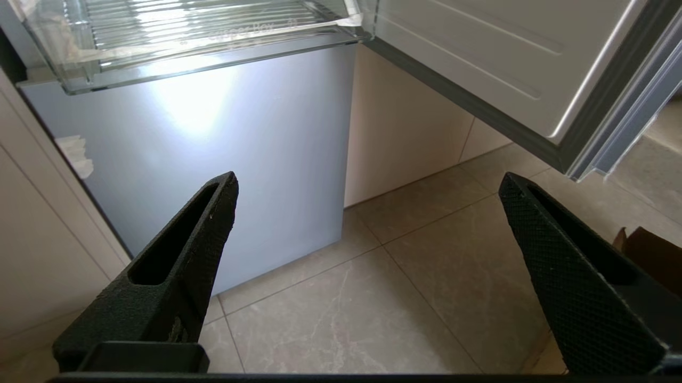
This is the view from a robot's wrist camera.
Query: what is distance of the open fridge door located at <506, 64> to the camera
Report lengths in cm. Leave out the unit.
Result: 44.7
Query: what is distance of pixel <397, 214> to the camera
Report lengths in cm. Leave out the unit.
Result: 139.1
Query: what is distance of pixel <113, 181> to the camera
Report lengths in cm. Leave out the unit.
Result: 69.8
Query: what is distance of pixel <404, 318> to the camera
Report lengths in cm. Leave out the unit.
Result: 108.7
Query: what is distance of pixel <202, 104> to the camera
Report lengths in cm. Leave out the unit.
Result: 69.8
